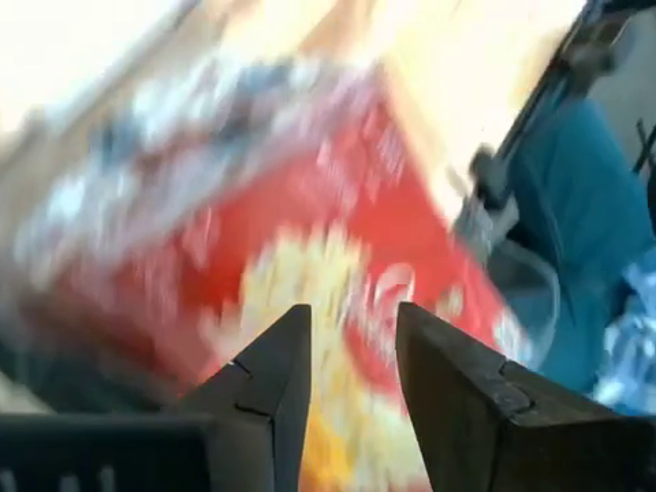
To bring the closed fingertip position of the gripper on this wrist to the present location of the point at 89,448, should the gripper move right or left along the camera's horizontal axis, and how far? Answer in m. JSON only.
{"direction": "left", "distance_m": 0.025}

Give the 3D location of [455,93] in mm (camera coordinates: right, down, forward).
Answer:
(100, -119, 351)

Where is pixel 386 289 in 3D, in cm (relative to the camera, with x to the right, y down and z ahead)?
(2.3, 1.7, 17.7)

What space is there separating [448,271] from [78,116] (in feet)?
0.604

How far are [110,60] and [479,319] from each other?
8.24 inches

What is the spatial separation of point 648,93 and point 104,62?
2.955 metres

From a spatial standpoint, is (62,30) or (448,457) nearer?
(448,457)

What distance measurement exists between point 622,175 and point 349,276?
68.2 centimetres

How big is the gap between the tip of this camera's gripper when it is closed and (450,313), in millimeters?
88

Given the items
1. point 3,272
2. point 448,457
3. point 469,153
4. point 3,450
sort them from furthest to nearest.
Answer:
point 469,153, point 3,272, point 448,457, point 3,450

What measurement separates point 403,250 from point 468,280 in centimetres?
3.4

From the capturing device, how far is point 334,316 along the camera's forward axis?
17.2 centimetres

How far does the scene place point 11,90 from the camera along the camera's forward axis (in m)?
0.188

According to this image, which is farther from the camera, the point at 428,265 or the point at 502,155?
the point at 502,155

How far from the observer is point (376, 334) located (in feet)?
0.570

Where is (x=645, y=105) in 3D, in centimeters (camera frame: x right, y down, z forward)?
(170.6, -75.3, 242.6)

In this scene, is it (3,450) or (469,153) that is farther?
(469,153)

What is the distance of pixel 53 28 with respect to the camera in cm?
19.4

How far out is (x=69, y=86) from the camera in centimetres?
20.1

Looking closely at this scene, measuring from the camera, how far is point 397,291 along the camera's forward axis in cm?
17.8

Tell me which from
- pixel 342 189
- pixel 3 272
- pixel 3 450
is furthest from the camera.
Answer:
pixel 3 272

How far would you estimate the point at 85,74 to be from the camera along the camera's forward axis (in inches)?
8.02

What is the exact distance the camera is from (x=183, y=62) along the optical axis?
0.751ft

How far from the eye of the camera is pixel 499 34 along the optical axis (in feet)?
1.218

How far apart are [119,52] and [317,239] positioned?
138 mm

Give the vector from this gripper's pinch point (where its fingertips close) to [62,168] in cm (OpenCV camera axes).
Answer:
(-13.2, -5.7, 9.4)

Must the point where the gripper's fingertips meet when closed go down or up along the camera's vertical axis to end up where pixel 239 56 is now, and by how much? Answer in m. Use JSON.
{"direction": "up", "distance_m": 0.126}
